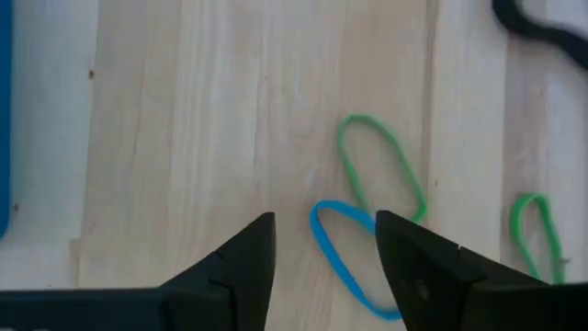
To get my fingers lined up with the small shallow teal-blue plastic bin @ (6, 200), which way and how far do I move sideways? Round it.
Best guess: 0.17 metres left.
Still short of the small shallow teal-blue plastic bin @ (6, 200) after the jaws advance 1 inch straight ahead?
Yes
